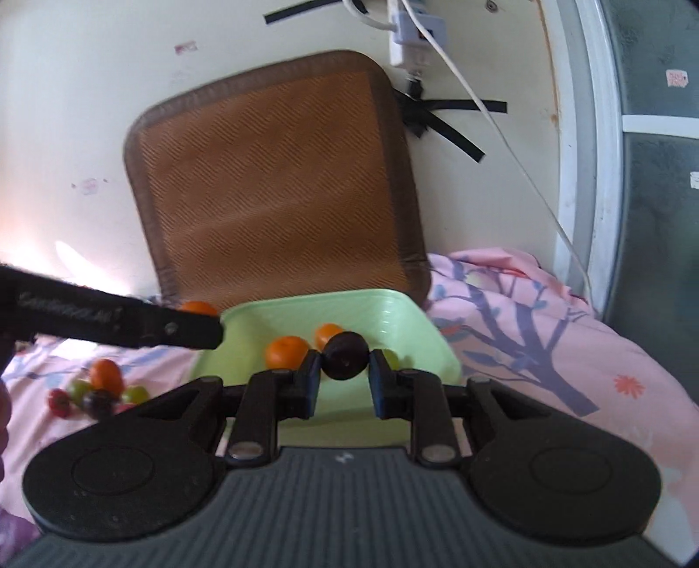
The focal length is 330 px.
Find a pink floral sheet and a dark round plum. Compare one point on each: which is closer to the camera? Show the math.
Pink floral sheet: at (545, 349), depth ≈ 26.8 cm
Dark round plum: at (344, 355), depth ≈ 13.5 cm
Compare the depths: 13.5 < 26.8
Closer: dark round plum
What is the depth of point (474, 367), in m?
0.260
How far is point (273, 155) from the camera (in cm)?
38.9
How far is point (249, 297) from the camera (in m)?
0.431
